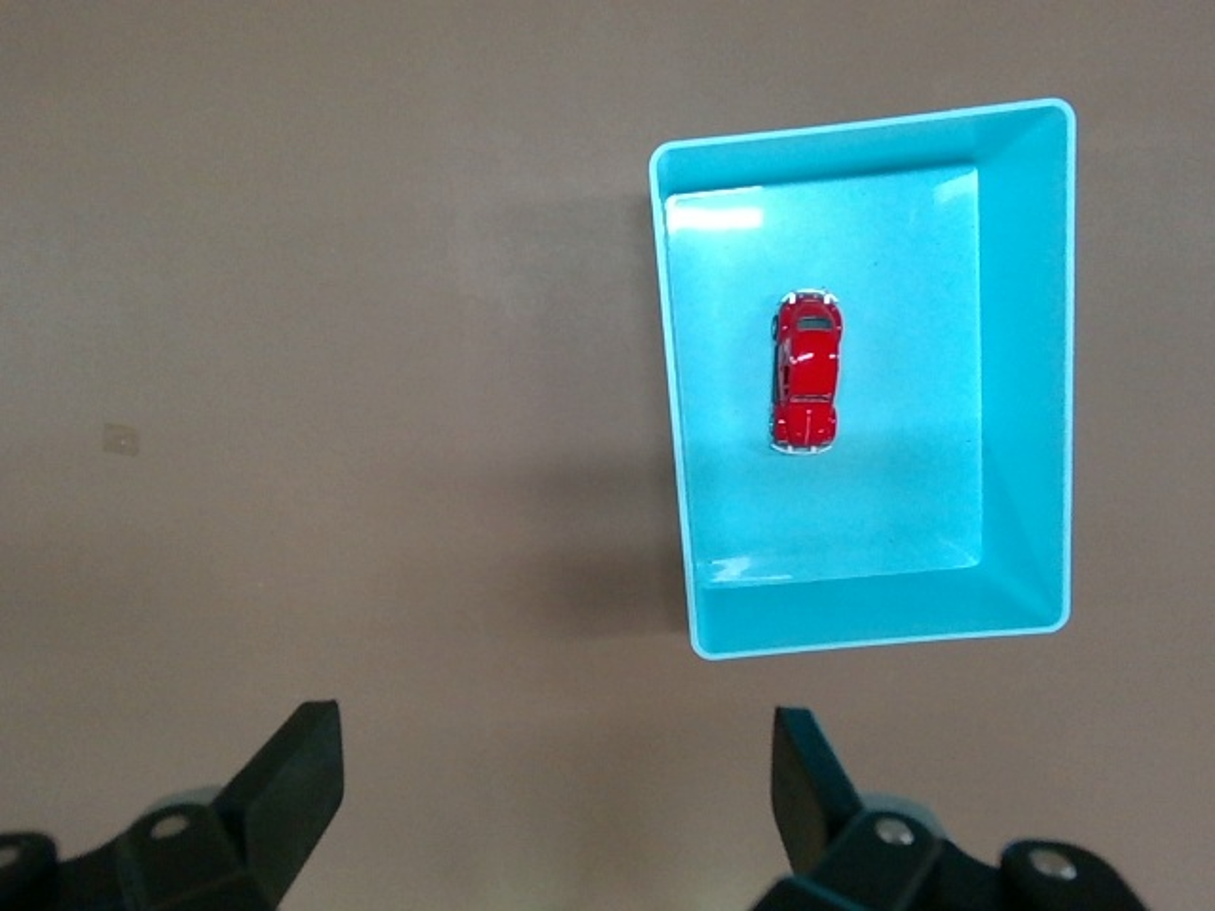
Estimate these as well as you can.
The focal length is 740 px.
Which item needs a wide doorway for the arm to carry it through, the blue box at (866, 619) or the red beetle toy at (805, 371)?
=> the blue box
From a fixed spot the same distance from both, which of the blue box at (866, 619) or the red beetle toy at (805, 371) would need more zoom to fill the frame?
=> the red beetle toy
